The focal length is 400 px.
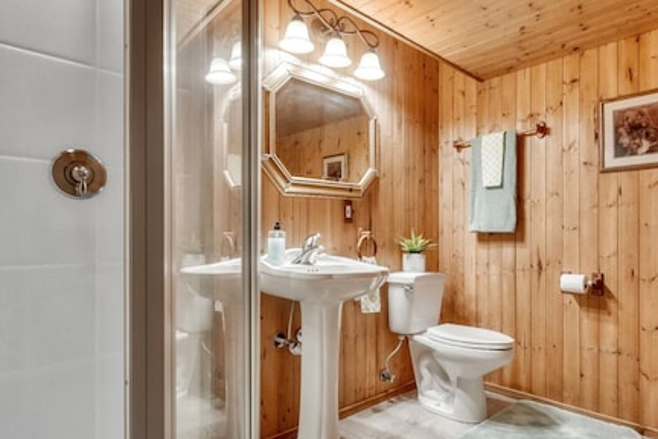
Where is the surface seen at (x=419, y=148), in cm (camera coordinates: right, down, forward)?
(60, -46, 266)

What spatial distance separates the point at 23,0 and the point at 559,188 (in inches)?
97.6

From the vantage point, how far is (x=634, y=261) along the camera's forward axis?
2.04 meters

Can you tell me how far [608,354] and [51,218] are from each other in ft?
8.36

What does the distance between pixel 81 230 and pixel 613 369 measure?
250 centimetres

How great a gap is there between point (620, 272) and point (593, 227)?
26 cm

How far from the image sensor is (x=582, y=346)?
7.13 ft

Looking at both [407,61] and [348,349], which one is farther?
[407,61]

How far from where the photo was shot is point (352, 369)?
7.14ft

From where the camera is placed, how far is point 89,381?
1059 mm

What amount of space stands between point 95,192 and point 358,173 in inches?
55.8

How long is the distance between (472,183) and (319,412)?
5.58 feet

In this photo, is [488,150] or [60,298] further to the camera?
[488,150]

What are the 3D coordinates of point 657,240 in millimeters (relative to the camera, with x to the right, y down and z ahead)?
(1644, 106, 1982)

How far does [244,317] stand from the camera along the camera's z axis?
1.40 m

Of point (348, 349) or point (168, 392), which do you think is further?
point (348, 349)

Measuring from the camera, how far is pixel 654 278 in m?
1.98

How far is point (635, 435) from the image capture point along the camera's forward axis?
75.4 inches

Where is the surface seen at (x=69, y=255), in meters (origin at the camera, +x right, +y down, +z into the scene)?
(-0.68, 0.10, 1.04)

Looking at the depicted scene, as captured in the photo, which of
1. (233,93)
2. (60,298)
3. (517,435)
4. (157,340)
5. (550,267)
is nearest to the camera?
(157,340)

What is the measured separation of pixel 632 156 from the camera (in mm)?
2065

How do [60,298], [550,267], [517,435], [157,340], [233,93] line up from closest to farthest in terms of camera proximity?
[157,340] < [60,298] < [233,93] < [517,435] < [550,267]

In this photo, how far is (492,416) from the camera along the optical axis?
2110 mm
